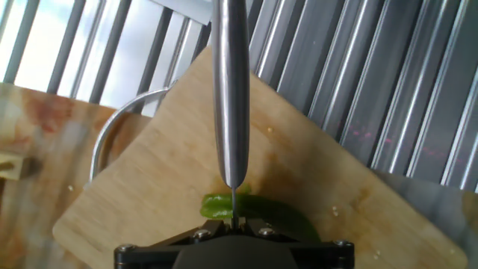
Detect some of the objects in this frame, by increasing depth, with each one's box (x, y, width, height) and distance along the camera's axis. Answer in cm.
small wooden block: [0, 152, 28, 28], 30.5 cm
wooden cutting board: [53, 49, 414, 220], 31.4 cm
green pepper slice: [200, 194, 120, 47], 31.4 cm
metal ring handle: [85, 81, 91, 107], 31.7 cm
wooden cutting board: [0, 83, 150, 186], 32.2 cm

